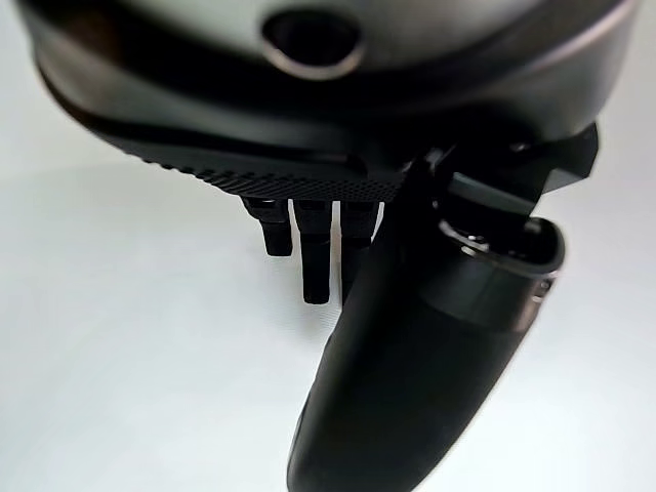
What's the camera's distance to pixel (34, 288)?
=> 21.7cm.
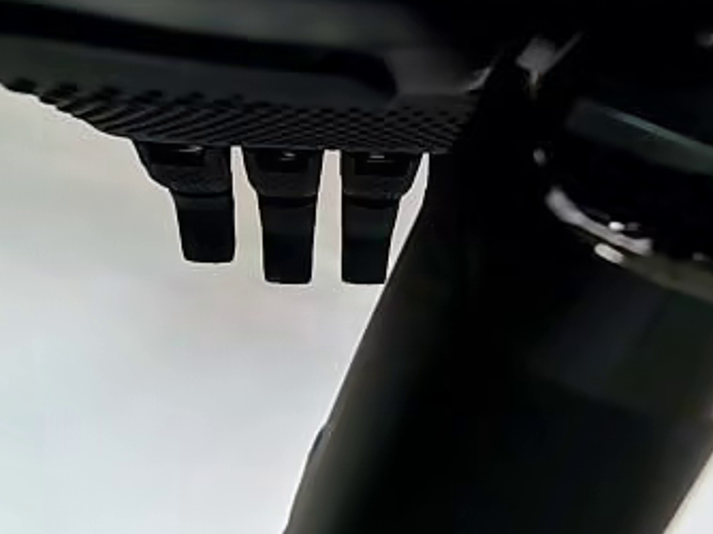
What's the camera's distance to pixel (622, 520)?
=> 7.1cm.
